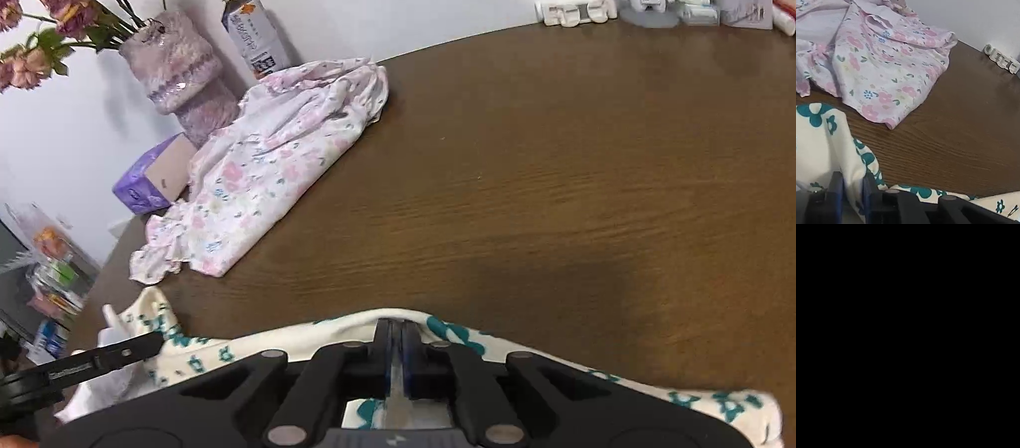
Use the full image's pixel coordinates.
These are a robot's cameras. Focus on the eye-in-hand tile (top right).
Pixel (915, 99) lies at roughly 27.1 centimetres from the camera.
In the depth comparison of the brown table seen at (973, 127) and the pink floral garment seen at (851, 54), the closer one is the pink floral garment.
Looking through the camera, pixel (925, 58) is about 35.1 centimetres away.
